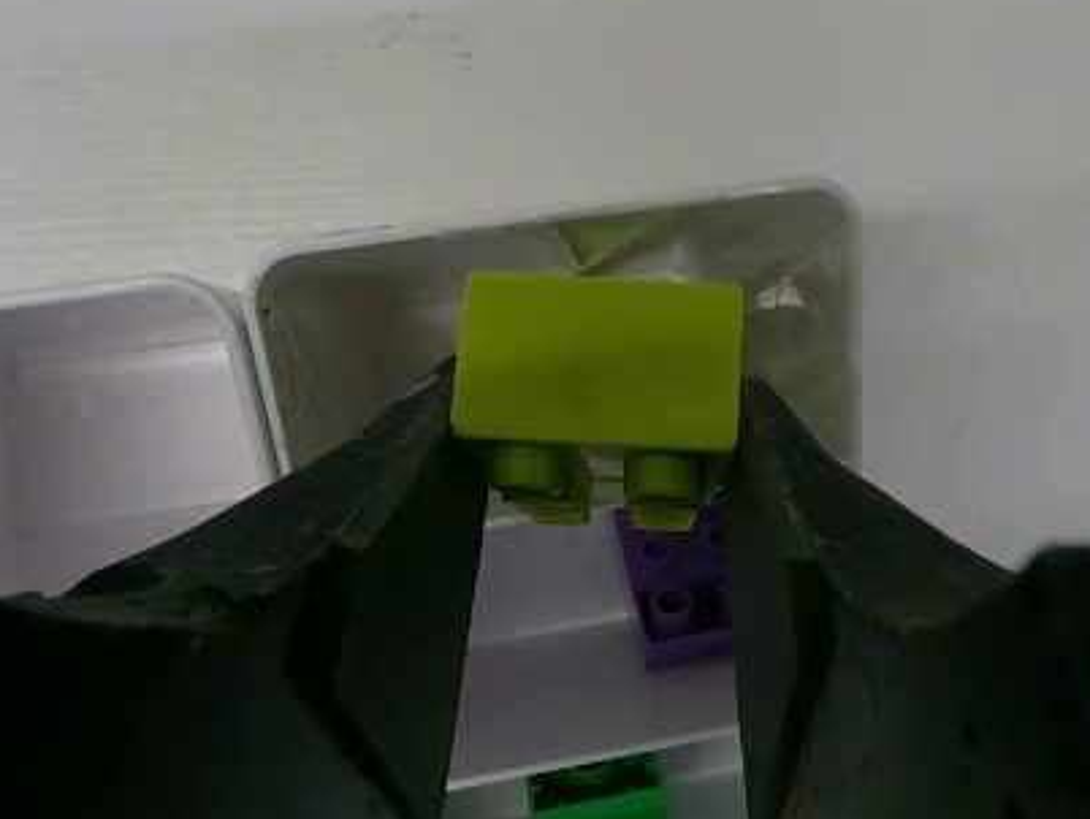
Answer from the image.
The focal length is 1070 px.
Say whether the purple brick at <679, 570> appears up or down from the green lego at <595, 809> in the image.
up
Vertically in the image, from the purple brick at <679, 570> to the lime-green lego at <570, 362>: up or down?
up
In this gripper camera view, is the lime-green lego at <570, 362> too wide to fit between fingers that open to 3 cm? (Y/N)
N
The green lego at <595, 809> stays put while the lime-green lego at <570, 362> is moved to it. Is that move closer to the camera or farther from the camera?
farther
